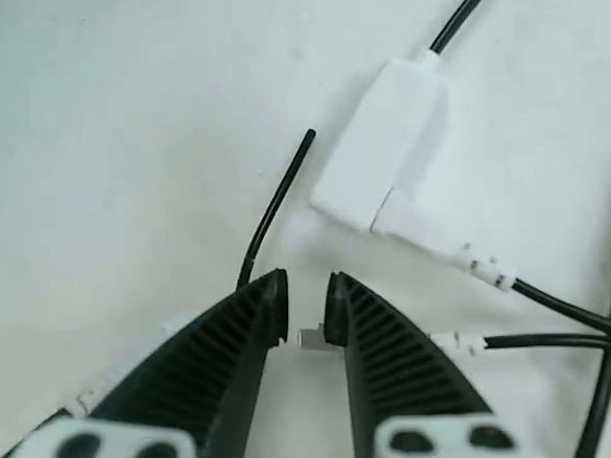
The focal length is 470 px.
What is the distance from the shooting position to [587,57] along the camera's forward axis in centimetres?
13.8

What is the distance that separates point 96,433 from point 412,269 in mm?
105

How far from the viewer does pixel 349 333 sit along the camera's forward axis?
0.365 feet

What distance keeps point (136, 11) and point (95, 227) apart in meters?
0.098

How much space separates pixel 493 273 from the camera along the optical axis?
0.142 meters

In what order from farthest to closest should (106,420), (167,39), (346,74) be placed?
(167,39) → (346,74) → (106,420)

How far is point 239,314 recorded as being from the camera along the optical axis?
0.114 metres

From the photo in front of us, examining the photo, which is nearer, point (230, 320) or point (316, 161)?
point (230, 320)

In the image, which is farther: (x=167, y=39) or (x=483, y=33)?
(x=167, y=39)

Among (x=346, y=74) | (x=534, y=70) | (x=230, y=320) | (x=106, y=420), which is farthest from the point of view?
(x=346, y=74)

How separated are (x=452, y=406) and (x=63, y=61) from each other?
0.232 m

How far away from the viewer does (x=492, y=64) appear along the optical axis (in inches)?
5.87

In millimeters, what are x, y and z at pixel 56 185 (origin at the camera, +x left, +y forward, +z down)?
(115, 224, -20)

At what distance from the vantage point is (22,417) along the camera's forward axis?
21.8 cm

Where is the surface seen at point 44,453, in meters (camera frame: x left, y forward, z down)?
(0.038, 0.071, 0.033)

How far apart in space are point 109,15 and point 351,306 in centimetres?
18.5

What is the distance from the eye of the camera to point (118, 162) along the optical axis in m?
0.209

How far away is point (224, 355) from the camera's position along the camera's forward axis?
0.100 m

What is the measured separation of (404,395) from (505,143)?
0.301 ft

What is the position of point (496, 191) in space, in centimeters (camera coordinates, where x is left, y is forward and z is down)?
(-5.9, 14.5, -1.2)

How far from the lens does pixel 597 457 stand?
0.127m

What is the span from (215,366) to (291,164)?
9.1cm

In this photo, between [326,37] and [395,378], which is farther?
[326,37]
